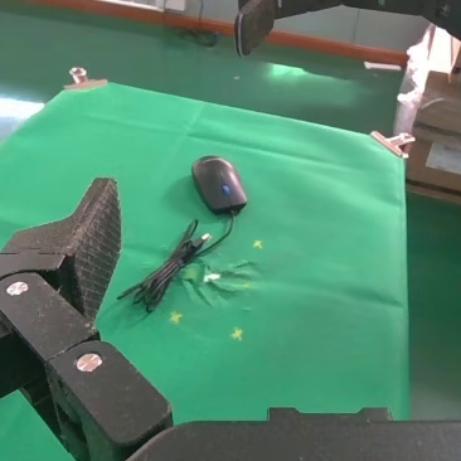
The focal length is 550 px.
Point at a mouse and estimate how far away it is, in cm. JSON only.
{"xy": [219, 183], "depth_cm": 69.5}
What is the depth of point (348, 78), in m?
2.679
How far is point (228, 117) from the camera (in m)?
0.876
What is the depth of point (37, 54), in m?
2.646
